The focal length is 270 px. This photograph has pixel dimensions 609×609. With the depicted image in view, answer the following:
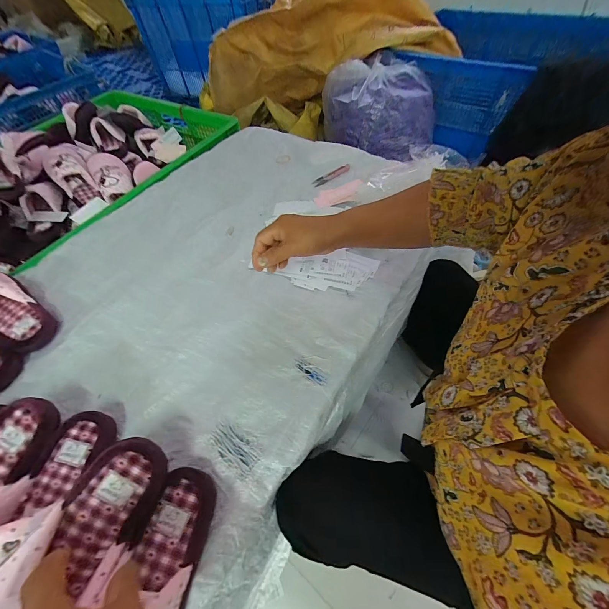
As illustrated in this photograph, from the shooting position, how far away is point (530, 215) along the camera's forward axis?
9.90 inches

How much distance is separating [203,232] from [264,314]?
258 mm

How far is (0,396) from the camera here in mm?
412

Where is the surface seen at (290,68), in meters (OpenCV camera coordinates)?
(-0.058, -0.983, 1.143)

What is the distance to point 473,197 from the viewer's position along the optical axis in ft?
1.119

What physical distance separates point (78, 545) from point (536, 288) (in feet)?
1.631

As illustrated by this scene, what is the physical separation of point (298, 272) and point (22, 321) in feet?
1.561

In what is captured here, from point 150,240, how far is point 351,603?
960 mm

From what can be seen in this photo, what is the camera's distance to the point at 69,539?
272mm

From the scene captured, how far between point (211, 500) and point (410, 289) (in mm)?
469

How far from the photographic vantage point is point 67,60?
1175mm

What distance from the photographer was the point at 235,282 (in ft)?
1.703

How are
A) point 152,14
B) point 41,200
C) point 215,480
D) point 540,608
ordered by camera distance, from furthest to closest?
point 152,14, point 41,200, point 215,480, point 540,608

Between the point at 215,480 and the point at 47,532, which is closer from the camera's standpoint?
the point at 47,532

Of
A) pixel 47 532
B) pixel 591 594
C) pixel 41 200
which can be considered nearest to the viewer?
pixel 591 594

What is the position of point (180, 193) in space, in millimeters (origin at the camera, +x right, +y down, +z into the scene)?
(-297, -266, 658)

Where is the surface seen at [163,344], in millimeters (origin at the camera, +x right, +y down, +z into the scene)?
(-232, 66, 454)

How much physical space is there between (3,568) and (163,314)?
327 millimetres

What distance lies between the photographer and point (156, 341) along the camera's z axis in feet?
1.507

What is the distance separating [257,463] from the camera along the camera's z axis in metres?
0.344

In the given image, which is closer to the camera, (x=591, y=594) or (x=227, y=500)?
(x=591, y=594)

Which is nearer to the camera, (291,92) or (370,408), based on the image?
(370,408)

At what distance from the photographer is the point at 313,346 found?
1.402 feet
